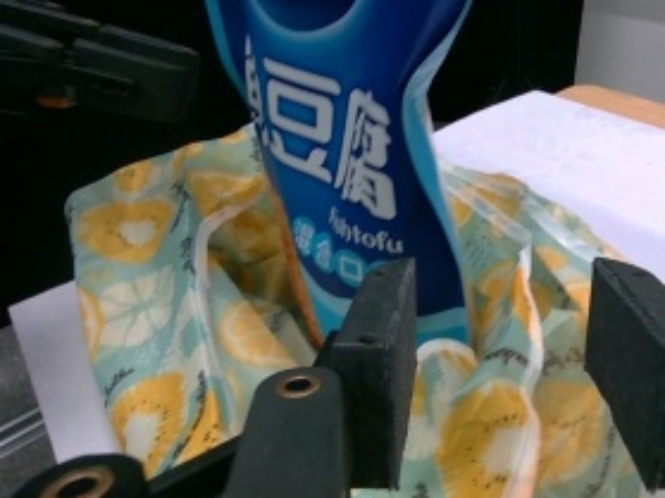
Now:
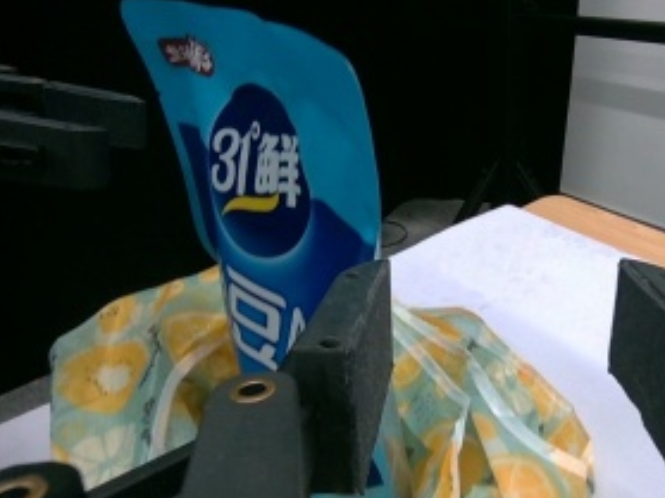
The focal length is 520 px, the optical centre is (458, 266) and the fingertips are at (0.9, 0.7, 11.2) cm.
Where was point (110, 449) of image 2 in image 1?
[144, 293]
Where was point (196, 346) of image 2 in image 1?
[222, 206]
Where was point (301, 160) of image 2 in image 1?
out of view
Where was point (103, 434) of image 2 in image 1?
[133, 281]
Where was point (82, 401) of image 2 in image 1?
[106, 251]
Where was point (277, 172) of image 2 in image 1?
out of view
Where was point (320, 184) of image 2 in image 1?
out of view
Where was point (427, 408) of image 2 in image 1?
[482, 252]
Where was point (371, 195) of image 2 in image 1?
out of view
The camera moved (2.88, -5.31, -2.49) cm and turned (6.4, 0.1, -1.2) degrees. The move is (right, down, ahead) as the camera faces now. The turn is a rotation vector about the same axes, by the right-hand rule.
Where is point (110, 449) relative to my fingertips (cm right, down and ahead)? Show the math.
Same point in image 1: (144, 293)
Lens distortion: small
Without the rotation = (144, 293) rotated by (-6.4, -0.1, 1.2) degrees = (138, 345)
Parallax in y = 345 − 449 = -104 px
Pixels from centre = 345 − 266 = 79 px
Depth = (focal length × move down − pixels from centre × move ahead) ÷ parallax = (520 × (-5.31) − 79 × (-2.49)) ÷ (-104) = (-2761.2 − (-196.71)) ÷ (-104) = -2564.49 ÷ (-104) = 24.7 cm
Right of the camera ≈ -16.8 cm
Down from the camera ≈ 8.8 cm
Offset = (right, down, depth) − fingertips = (-16.8, 8.8, 24.7) − (0.9, 0.7, 11.2) = (-17.7, 8.1, 13.5) cm
Would the fingertips close on that exact spot? no
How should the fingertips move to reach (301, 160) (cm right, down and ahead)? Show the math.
Same point in image 1: out of view, so can't triangulate
Depth ≈ 16.9 cm
Right of the camera = (x − centre x) × depth ÷ focal length = (301 − 458) × 16.9 ÷ 520 = -5.1 cm
Down from the camera = (y − centre y) × depth ÷ focal length = (160 − 266) × 16.9 ÷ 520 = -3.4 cm
Offset = (right, down, depth) − fingertips = (-5.1, -3.4, 16.9) − (0.9, 0.7, 11.2) = (-6.0, -4.1, 5.7) cm
Would the fingertips close on that exact spot? no
